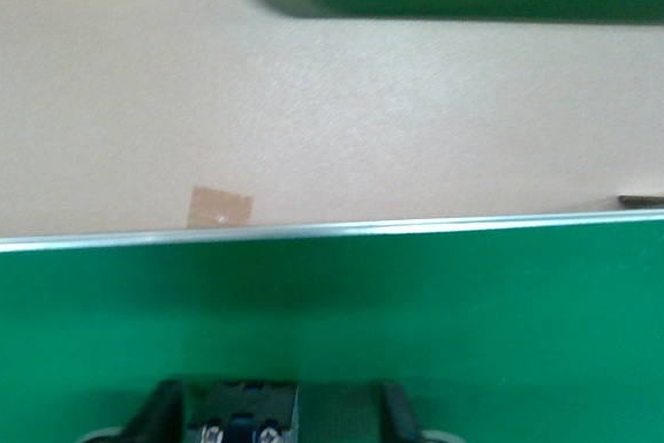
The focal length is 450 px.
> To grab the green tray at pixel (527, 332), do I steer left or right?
right
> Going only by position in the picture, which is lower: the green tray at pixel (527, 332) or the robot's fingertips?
the robot's fingertips
